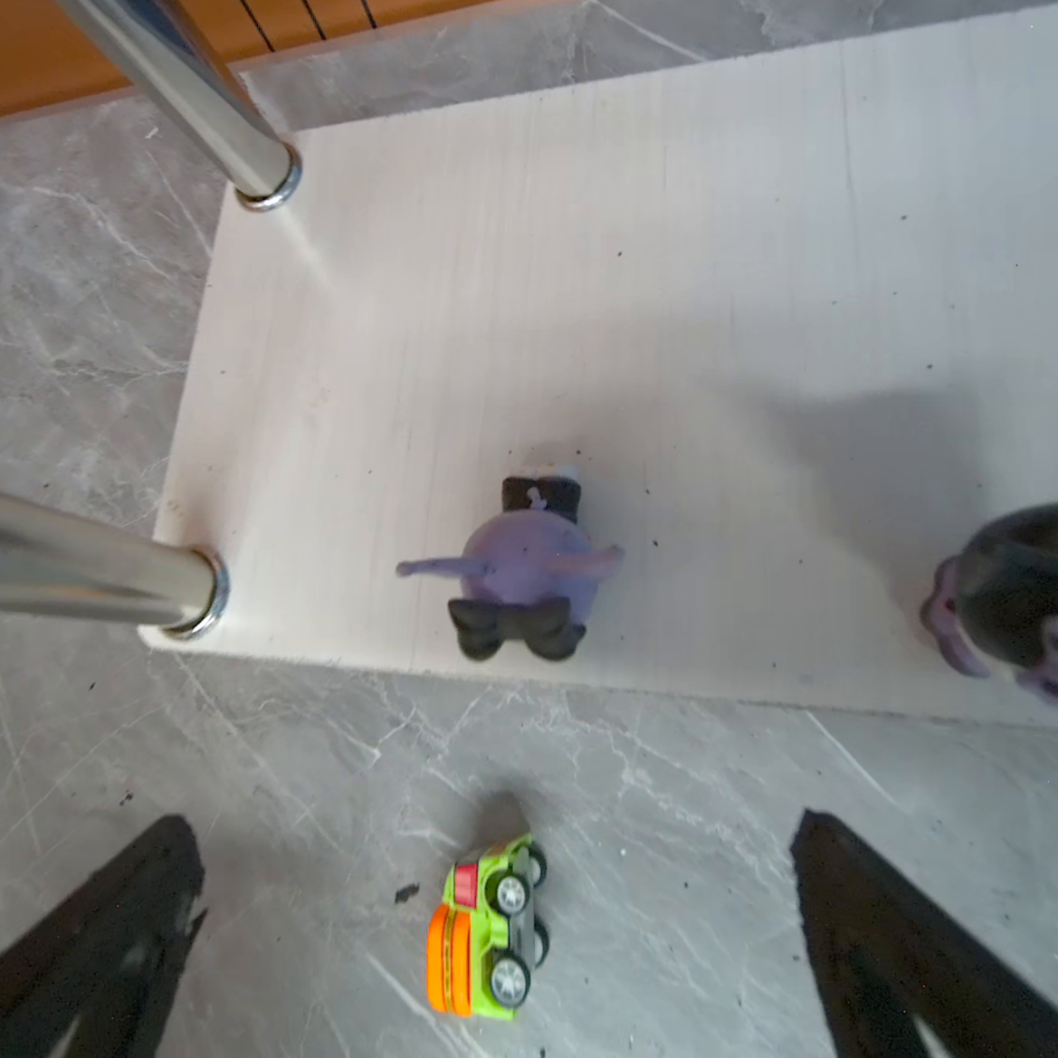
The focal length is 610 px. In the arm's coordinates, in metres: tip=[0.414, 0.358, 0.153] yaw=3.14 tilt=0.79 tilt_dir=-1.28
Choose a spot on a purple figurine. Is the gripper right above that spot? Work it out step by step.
Purple figurine: at (523, 570)
Going straight down, the gripper lands at: (593, 751)
Gap right in the image ≈ -0.002 m
Gap up in the image ≈ 0.047 m
Image right, in the arm's axes = (cos(yaw), sin(yaw)) = (cos(3.14), sin(3.14)) = (-1.000, 0.002)
Image up, in the arm's axes = (-sin(yaw), cos(yaw)) = (-0.002, -1.000)
Move = gap right × image right + gap up × image up = -0.002 × (-1.000, 0.002) + 0.047 × (-0.002, -1.000) = (0.002, -0.047) m
New position = tip + move = (0.414, 0.358) + (0.002, -0.047) = (0.416, 0.311) m
Distance to move = √(0.002² + (-0.047)²) = 0.047 m
Lined up (within 0.02 m)? 0.047 ≥ 0.02, so no
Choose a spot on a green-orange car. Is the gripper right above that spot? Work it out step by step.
Green-orange car: at (491, 928)
Going straight down, the gripper lands at: (593, 751)
Gap right in the image ≈ -0.032 m
Gap up in the image ≈ -0.048 m
Image right, in the arm's axes = (cos(yaw), sin(yaw)) = (cos(3.14), sin(3.14)) = (-1.000, 0.002)
Image up, in the arm's axes = (-sin(yaw), cos(yaw)) = (-0.002, -1.000)
Move = gap right × image right + gap up × image up = -0.032 × (-1.000, 0.002) + (-0.048) × (-0.002, -1.000) = (0.032, 0.048) m
New position = tip + move = (0.414, 0.358) + (0.032, 0.048) = (0.446, 0.406) m
Distance to move = √(0.032² + 0.048²) = 0.058 m
Lined up (within 0.02 m)? 0.058 ≥ 0.02, so no
